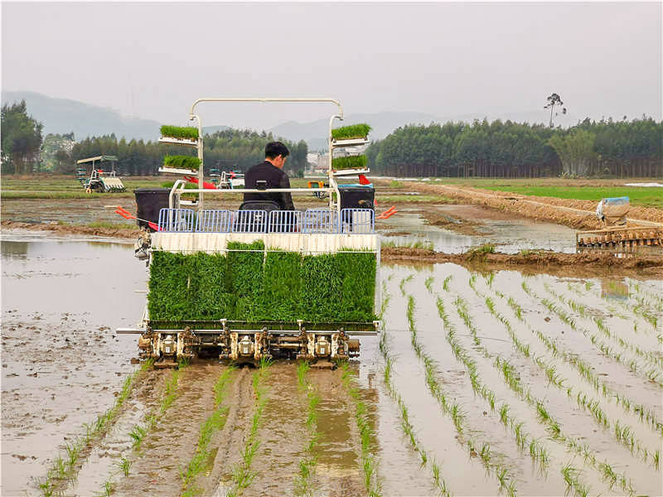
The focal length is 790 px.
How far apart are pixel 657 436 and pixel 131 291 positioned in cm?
1060

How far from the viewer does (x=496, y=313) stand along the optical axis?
1329 cm

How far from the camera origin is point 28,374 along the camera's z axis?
8945 mm

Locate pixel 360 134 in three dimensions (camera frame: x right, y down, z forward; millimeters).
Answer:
(350, -1394, 9617)

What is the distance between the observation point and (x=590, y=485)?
19.5 feet

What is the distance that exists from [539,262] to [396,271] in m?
4.02

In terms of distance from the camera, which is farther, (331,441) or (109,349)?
(109,349)

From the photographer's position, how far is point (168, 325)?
930cm

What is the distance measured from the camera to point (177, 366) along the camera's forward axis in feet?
30.3

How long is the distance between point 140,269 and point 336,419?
12.2m

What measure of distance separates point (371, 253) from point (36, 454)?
4.33 metres

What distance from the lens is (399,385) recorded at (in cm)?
877

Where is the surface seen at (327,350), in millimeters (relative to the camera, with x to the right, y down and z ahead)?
(-44, 1201, 9227)

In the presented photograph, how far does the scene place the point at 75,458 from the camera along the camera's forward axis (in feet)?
20.4

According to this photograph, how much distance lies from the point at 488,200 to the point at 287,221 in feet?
135

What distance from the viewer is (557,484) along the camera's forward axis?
5.95 m

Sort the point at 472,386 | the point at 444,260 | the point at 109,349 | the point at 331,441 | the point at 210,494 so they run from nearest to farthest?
the point at 210,494, the point at 331,441, the point at 472,386, the point at 109,349, the point at 444,260

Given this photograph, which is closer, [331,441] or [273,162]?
[331,441]

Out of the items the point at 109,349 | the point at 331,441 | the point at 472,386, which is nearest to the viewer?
the point at 331,441

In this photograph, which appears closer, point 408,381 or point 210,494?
point 210,494

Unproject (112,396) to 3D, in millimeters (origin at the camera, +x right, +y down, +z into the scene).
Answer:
(-2263, 1527, 8117)

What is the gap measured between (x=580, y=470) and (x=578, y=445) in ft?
1.99

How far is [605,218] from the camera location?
2317 cm
